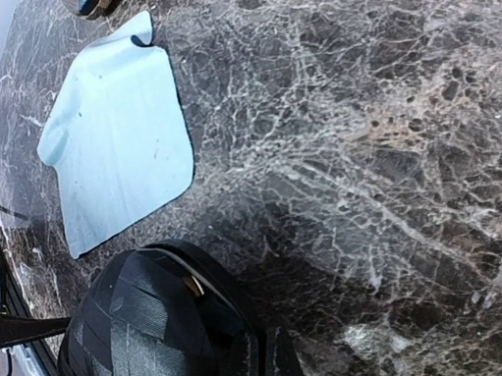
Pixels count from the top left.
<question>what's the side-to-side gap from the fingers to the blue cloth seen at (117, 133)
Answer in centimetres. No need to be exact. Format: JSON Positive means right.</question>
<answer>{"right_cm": -8}</answer>
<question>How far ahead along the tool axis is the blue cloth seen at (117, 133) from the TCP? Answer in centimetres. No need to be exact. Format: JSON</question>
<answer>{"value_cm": 10}</answer>
